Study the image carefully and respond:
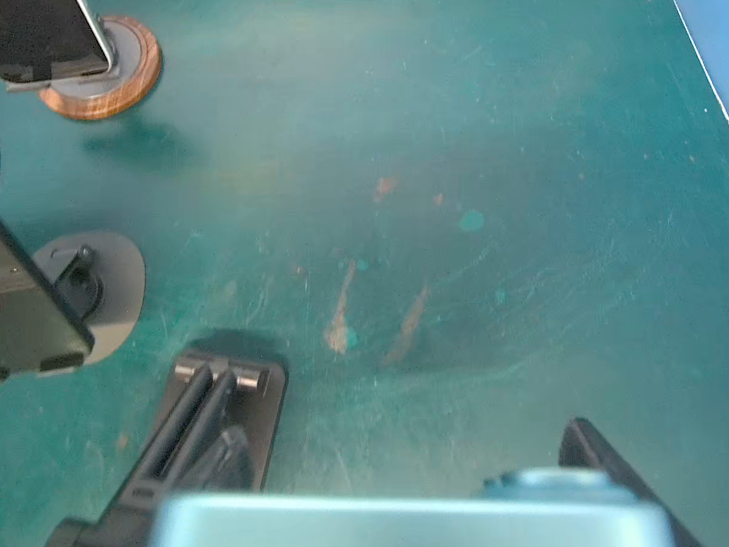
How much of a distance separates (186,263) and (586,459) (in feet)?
0.872

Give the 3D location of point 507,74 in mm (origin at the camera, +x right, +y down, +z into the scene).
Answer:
(122, -159, 320)

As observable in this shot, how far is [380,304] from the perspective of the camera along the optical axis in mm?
279

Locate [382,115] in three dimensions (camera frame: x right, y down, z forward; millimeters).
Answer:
(15, -120, 313)

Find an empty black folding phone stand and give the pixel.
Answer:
(215, 419)

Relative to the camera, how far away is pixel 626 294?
0.276 meters

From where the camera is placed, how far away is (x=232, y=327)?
279mm

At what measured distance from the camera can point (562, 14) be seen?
1.092 ft

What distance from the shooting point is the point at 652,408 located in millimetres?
261

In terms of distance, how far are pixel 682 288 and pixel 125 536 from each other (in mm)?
342

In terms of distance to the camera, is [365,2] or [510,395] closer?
[510,395]

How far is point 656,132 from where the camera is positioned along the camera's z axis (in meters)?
0.304

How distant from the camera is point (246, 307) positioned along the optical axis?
0.923 ft

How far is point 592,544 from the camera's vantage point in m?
0.059

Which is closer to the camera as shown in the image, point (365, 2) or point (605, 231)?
point (605, 231)

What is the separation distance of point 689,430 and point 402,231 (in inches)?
8.57

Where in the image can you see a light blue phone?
(409,533)

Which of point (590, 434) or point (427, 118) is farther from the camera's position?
point (427, 118)

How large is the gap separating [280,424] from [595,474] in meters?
0.215
